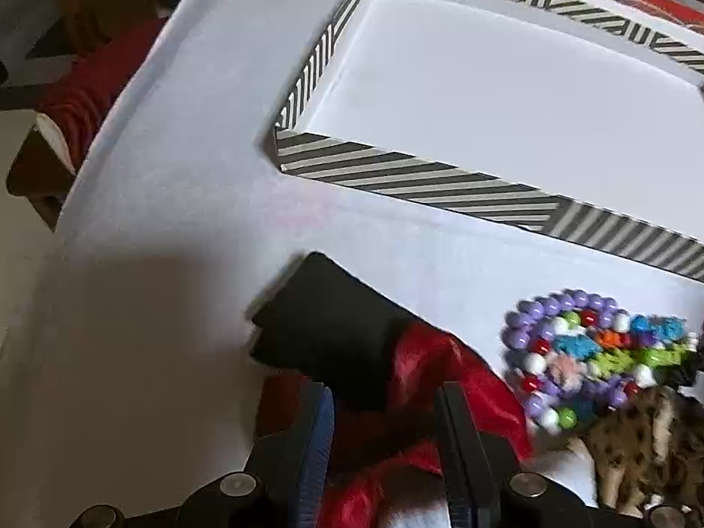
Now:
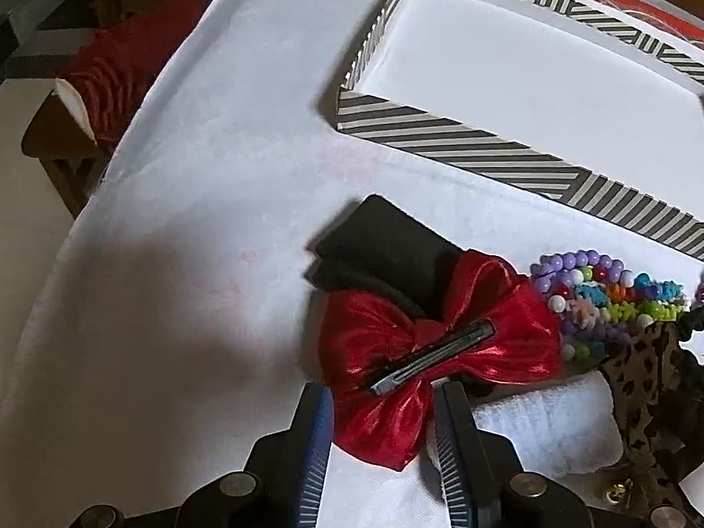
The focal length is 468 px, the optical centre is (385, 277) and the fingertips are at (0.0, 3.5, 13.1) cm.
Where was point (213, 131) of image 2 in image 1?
[150, 186]
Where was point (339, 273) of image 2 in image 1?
[277, 350]
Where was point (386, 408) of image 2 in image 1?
[331, 500]
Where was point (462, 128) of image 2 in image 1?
[416, 162]
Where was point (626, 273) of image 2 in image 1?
[620, 315]
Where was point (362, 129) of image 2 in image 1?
[307, 170]
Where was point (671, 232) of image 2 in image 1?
[673, 257]
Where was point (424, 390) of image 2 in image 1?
[370, 486]
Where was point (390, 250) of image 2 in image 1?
[332, 323]
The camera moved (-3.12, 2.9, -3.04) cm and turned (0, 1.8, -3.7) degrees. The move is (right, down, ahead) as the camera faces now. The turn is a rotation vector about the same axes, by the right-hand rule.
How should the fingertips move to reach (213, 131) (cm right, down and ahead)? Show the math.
Same point in image 1: (150, 186)
Lens distortion: too large to triangulate
Depth by eye ≈ 27.1 cm
Right of the camera ≈ -10.9 cm
Down from the camera ≈ -9.2 cm
From the fingertips = (right, down, depth) − fingertips = (-10.9, -9.2, 27.1) − (0.0, 3.5, 13.1) = (-10.9, -12.7, 14.0) cm
Is that point where the fingertips would close? no
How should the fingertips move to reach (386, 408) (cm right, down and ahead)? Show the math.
Same point in image 1: (331, 500)
Lens distortion: too large to triangulate
Depth by eye ≈ 18.6 cm
Right of the camera = (x − centre x) × depth / focal length = (386 − 385) × 18.6 / 468 = 0.0 cm
Down from the camera = (y − centre y) × depth / focal length = (408 − 277) × 18.6 / 468 = 5.2 cm
From the fingertips = (right, down, depth) − fingertips = (0.0, 5.2, 18.6) − (0.0, 3.5, 13.1) = (0.0, 1.7, 5.5) cm
Is that point where the fingertips would close? no
